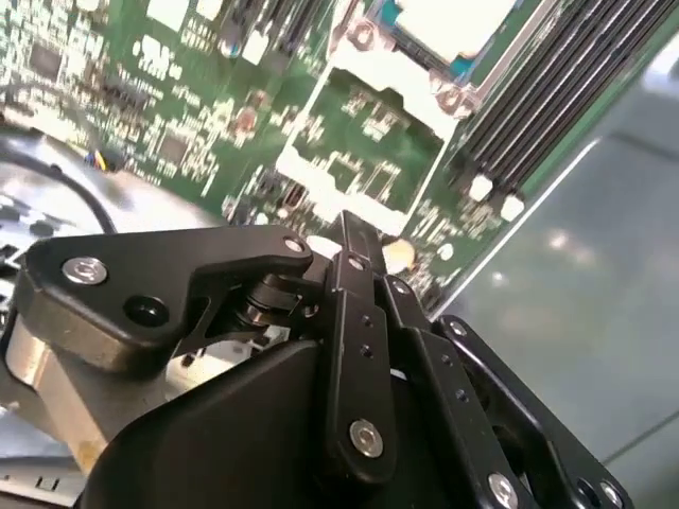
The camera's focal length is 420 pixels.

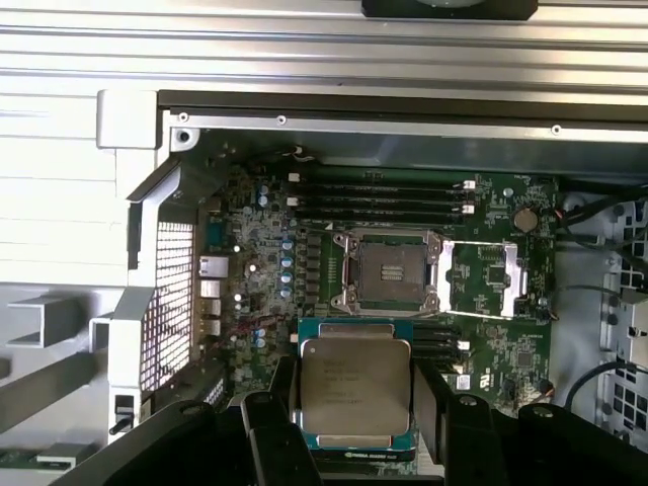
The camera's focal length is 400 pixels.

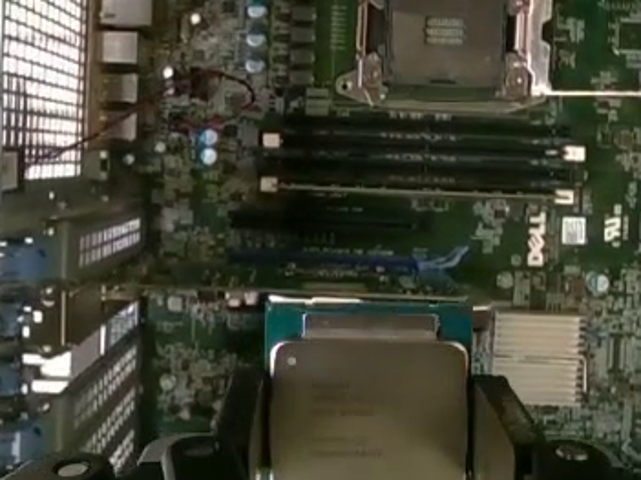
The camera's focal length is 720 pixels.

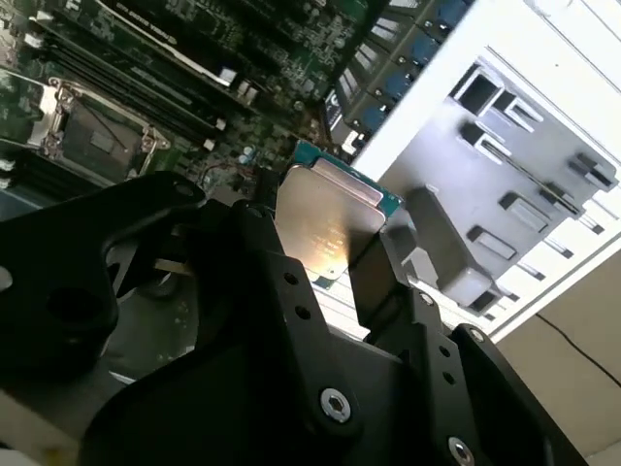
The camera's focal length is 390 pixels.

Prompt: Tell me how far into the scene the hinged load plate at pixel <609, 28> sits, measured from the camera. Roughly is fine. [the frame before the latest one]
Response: ~35 centimeters

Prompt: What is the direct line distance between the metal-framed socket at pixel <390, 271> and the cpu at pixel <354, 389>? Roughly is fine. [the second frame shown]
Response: ~20 centimeters

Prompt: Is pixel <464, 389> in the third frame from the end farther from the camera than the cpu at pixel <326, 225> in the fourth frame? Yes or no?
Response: Yes

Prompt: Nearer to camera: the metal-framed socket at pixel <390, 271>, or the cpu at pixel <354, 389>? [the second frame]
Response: The cpu

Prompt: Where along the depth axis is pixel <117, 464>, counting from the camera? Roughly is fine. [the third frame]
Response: ~33 centimeters

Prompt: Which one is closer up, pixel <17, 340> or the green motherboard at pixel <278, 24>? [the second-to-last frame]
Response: Pixel <17, 340>

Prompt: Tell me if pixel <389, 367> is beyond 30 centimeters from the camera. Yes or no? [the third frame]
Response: No

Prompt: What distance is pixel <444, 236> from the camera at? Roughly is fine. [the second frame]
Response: ~35 centimeters

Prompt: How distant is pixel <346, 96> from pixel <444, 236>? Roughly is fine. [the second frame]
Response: ~19 centimeters

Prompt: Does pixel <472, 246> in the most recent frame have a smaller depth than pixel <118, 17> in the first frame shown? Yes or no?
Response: No

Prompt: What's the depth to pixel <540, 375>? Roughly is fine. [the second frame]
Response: ~35 centimeters

